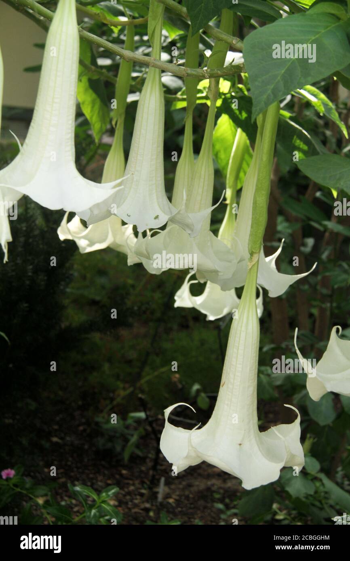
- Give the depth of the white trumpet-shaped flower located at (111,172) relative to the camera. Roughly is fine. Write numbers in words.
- Eight hundred ninety-seven millimetres.
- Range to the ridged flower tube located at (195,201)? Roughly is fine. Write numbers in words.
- Eight hundred eighteen millimetres.
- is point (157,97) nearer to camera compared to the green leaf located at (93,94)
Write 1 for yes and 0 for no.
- 1
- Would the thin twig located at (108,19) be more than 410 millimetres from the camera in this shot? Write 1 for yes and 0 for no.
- 1
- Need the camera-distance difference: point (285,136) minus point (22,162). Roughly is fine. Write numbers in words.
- Three hundred thirty-one millimetres.
